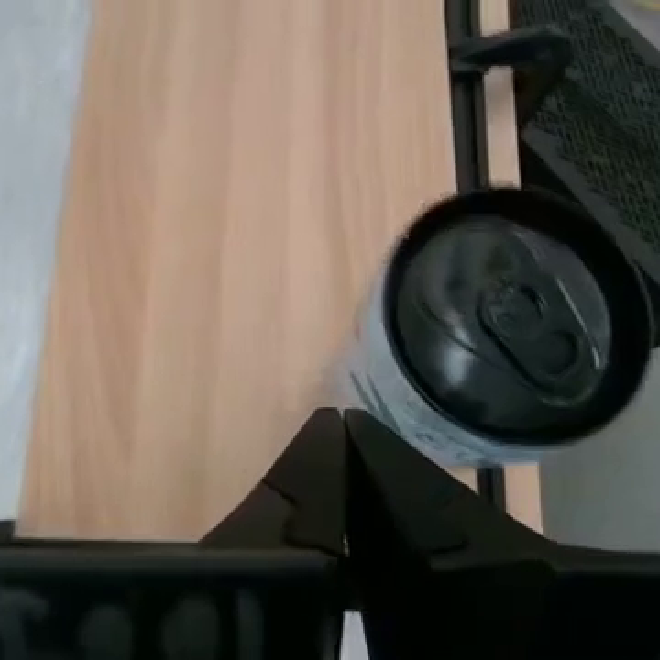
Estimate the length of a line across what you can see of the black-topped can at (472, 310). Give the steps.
Physical size ≈ 5.1 cm
Endpoints: (391, 257), (622, 410)
Apparent size = sqrt((622 - 391)^2 + (410 - 257)^2) = 277 px
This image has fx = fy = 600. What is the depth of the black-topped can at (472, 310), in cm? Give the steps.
Depth = focal length * physical size / apparent size = 600 * 5.1 / 277 = 11.0 cm
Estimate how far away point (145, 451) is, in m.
0.255
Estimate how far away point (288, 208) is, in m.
0.295
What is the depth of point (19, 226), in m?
0.335
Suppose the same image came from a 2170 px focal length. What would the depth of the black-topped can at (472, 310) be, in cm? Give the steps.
Depth = focal length * physical size / apparent size = 2170 * 5.1 / 277 = 40.0 cm
